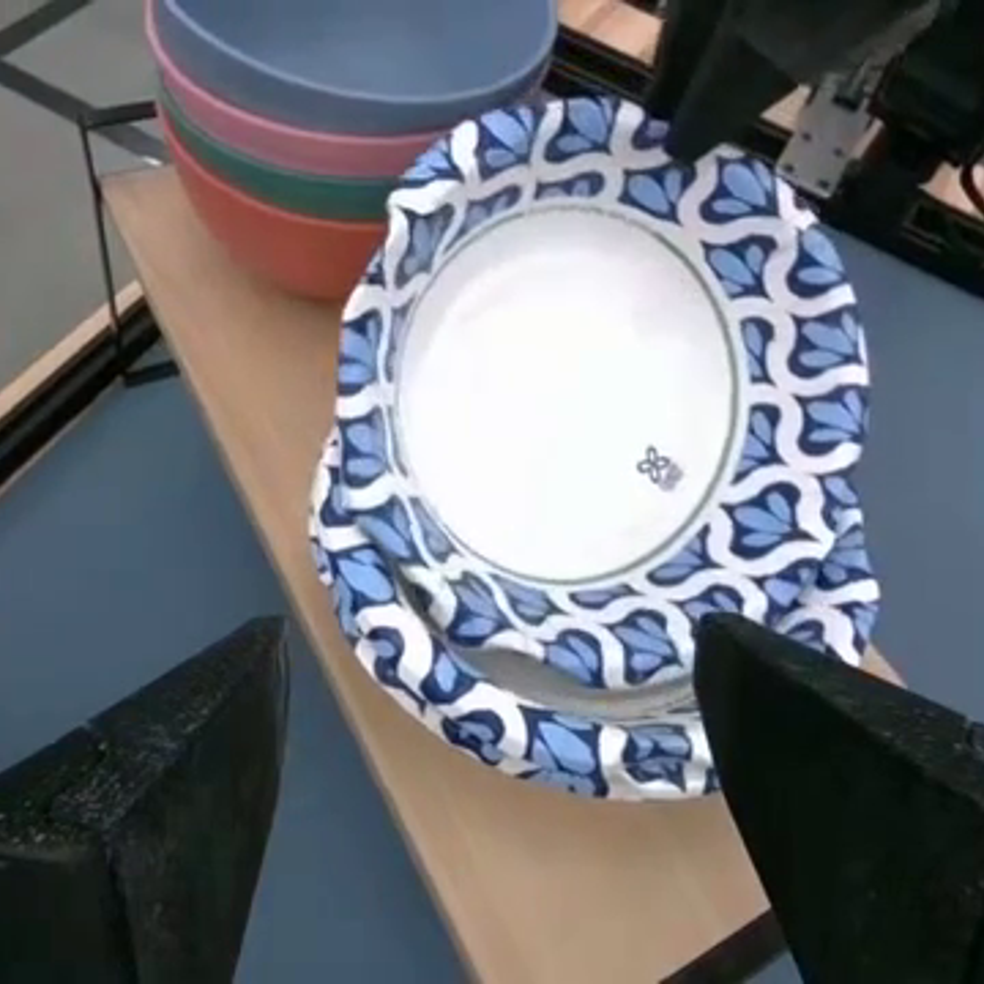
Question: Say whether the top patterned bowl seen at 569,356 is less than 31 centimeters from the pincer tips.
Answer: Yes

